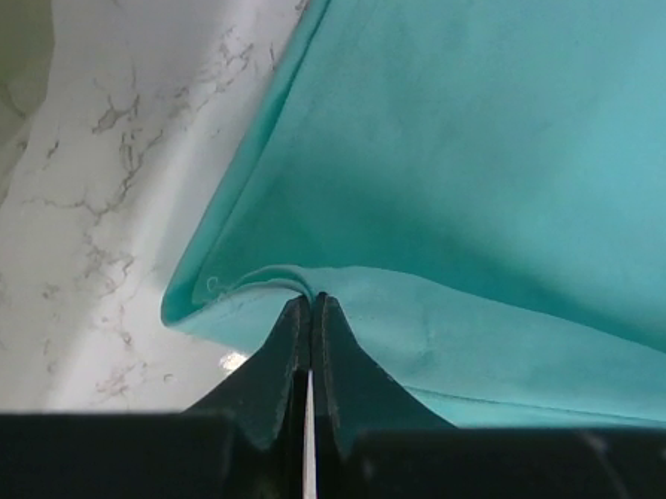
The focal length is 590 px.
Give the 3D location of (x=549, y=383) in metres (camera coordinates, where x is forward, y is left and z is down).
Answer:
(0.223, -0.082, 0.051)

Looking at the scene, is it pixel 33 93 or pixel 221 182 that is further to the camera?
pixel 221 182

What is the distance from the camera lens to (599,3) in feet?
0.693

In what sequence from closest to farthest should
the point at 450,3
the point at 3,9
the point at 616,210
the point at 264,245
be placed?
the point at 3,9, the point at 450,3, the point at 264,245, the point at 616,210

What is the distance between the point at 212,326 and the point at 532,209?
138 millimetres

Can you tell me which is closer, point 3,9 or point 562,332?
point 3,9

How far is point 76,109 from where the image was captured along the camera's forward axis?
7.46 inches

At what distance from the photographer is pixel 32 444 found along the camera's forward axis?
0.107ft

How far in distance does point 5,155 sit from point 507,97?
17.9 centimetres

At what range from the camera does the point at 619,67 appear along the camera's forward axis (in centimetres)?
22.4

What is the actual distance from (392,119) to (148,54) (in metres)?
0.088

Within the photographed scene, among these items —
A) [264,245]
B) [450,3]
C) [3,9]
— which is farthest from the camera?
[264,245]

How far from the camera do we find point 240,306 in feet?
0.693

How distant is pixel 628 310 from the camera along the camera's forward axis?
0.276 meters

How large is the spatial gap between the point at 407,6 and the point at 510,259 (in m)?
0.113

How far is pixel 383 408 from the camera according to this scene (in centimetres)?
8.0

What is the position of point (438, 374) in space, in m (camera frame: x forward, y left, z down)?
(0.209, -0.037, 0.044)

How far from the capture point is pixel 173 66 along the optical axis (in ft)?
0.624

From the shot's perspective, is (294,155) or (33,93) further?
(294,155)

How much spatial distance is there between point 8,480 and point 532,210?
235 mm

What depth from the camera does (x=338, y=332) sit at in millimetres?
116

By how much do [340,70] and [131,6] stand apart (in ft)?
0.233

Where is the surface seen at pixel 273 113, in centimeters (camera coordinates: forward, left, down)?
(20.4, 2.1, -4.8)
